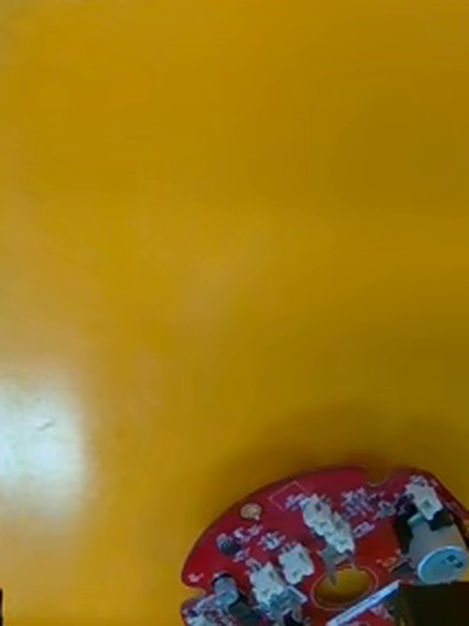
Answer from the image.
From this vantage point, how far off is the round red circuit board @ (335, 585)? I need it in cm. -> Somewhere near 28.2 cm.
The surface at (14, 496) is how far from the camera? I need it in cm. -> Somewhere near 26.7 cm.
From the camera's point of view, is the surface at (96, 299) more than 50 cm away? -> Nope
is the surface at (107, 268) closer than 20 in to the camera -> Yep
